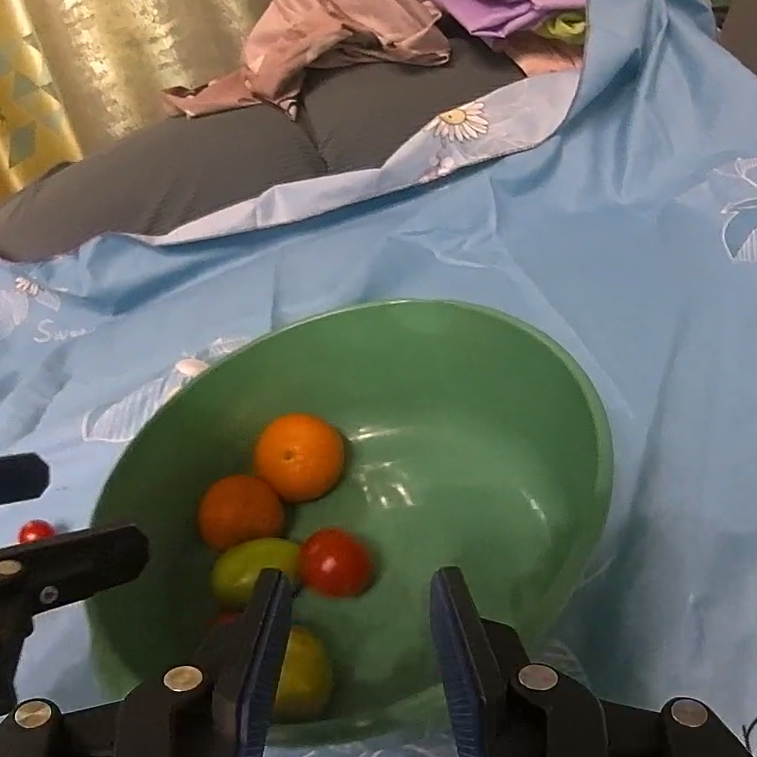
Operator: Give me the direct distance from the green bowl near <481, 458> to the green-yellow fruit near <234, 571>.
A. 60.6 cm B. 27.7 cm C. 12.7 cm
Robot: C
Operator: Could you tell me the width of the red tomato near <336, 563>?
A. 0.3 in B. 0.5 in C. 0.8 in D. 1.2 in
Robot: D
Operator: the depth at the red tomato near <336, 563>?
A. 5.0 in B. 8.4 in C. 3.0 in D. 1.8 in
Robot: B
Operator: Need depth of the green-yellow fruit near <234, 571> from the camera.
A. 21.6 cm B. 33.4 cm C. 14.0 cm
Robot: A
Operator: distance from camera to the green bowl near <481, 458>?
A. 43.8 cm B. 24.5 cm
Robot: B
